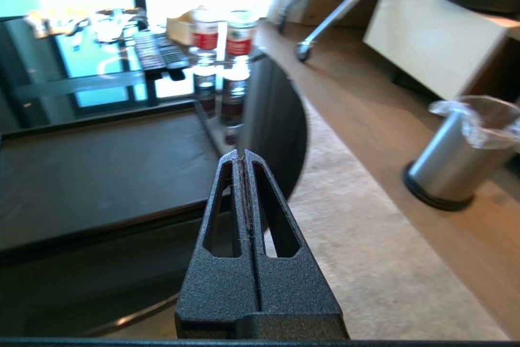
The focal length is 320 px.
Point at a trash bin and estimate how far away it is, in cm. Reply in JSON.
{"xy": [474, 143], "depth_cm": 81.1}
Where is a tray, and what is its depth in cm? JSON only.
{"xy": [90, 176], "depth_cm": 48.1}
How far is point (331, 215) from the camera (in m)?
1.021
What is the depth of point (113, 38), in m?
0.811
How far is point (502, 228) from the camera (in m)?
1.003
